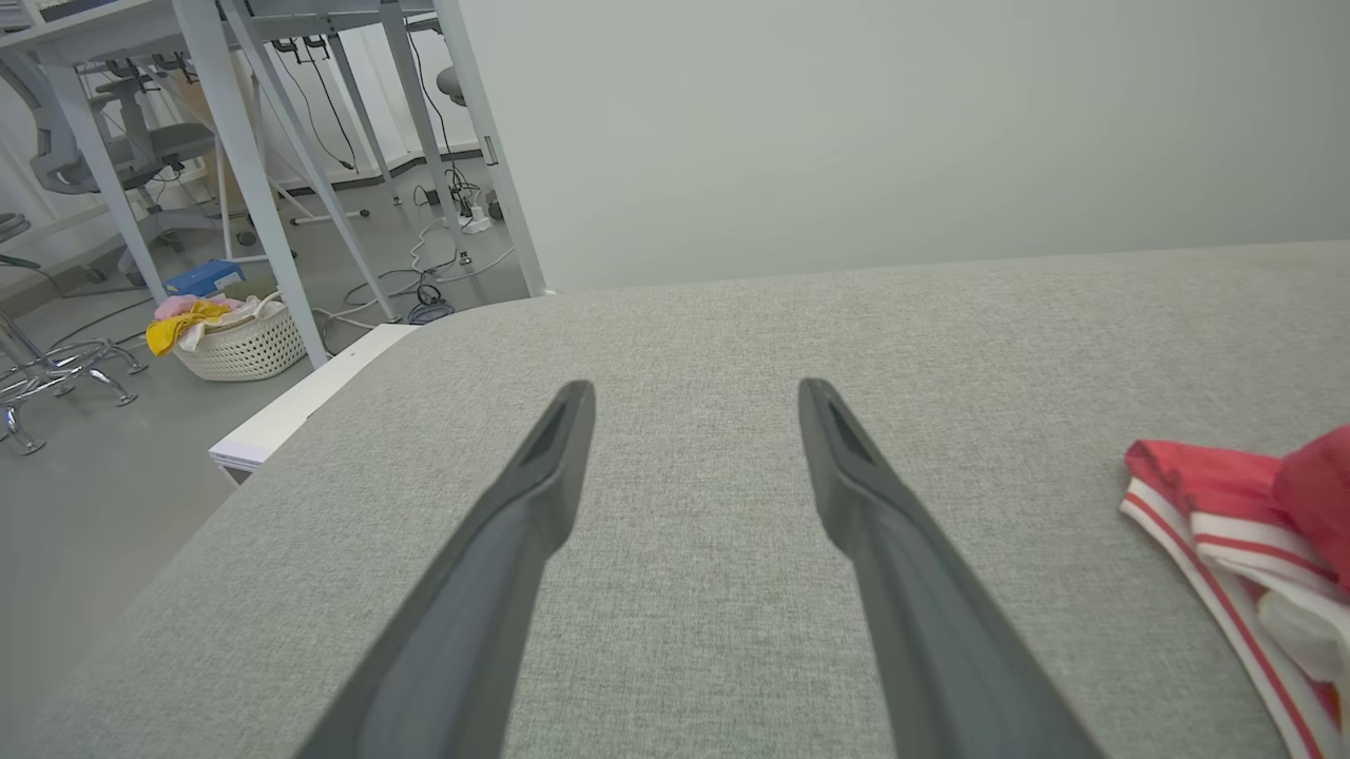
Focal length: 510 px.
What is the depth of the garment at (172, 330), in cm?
103.3
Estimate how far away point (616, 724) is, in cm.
16.9
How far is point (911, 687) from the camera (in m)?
0.06
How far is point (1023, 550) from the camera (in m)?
0.19
